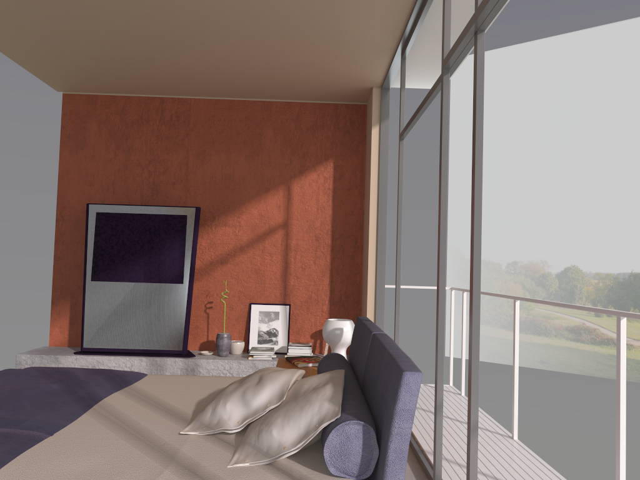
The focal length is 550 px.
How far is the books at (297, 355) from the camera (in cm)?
585.7
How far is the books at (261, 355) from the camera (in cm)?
590.4
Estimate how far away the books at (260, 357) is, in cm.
589.4
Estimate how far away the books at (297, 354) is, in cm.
587.7
